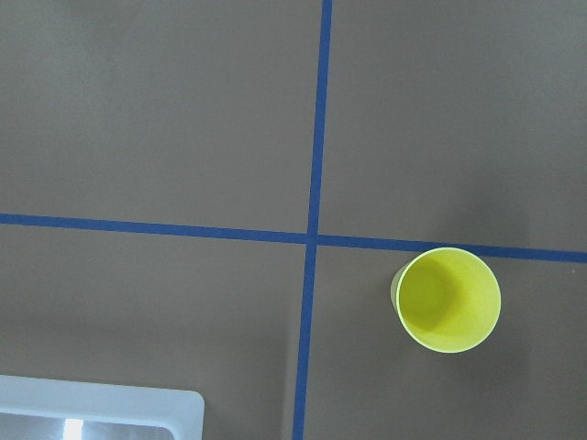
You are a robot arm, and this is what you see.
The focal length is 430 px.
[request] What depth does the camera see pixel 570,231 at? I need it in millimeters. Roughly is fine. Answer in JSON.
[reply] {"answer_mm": 396}
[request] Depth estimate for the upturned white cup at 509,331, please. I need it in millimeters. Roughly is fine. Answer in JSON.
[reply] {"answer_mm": null}
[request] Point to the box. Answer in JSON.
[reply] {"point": [102, 412]}
